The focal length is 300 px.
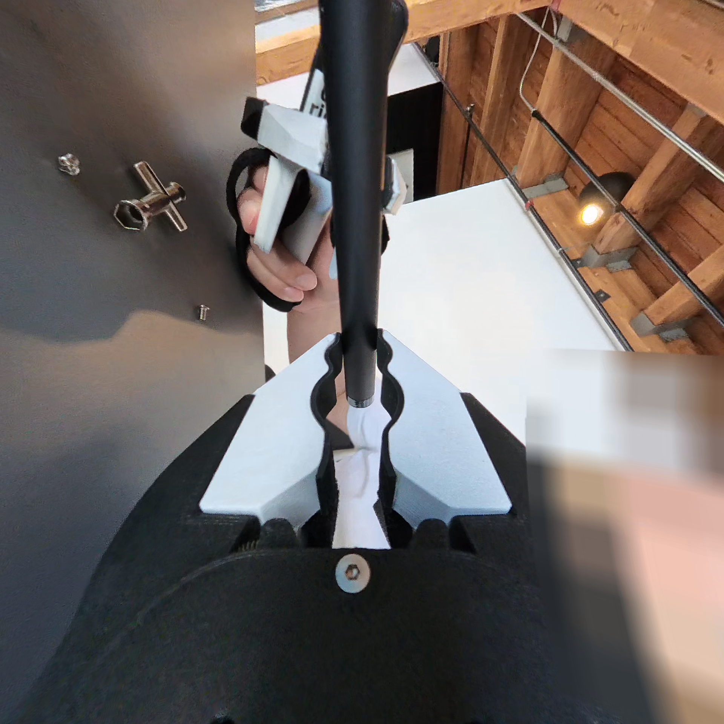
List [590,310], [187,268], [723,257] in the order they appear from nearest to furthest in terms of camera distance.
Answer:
[187,268] → [723,257] → [590,310]

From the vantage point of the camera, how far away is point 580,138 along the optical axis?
2743 millimetres

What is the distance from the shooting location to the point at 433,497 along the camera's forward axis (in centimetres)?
6.5

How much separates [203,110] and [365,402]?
23.2 cm

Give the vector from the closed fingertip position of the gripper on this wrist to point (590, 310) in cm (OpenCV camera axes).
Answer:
(176.2, -38.0, 219.1)

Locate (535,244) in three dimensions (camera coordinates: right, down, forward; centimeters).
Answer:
(155.9, -105.4, 272.7)

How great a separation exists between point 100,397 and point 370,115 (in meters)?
0.10

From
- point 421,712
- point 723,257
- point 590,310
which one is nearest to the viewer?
point 421,712

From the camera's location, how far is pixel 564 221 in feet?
9.35

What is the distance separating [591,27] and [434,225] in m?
1.52

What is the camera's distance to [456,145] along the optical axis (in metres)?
4.97

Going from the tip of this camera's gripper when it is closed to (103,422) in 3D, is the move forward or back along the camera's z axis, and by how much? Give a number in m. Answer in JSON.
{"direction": "back", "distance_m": 0.068}

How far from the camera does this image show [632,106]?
1.80 meters

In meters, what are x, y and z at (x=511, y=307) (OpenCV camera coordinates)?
(1.215, -0.445, 2.463)

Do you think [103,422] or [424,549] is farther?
[103,422]

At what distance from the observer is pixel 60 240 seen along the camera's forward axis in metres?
0.08

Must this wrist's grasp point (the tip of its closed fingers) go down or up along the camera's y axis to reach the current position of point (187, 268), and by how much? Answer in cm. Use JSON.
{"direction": "up", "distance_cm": 3.0}

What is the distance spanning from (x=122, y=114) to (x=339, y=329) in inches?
7.48

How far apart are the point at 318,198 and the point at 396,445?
0.17 m

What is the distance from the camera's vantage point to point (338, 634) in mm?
44

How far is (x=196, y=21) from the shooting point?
0.792ft

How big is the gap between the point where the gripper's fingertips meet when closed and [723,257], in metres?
2.52

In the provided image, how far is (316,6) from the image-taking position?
4.29 meters

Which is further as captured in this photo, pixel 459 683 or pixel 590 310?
pixel 590 310

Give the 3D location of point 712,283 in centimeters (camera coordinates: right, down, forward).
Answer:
(200.1, -44.7, 173.6)

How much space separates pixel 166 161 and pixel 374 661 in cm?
20.0
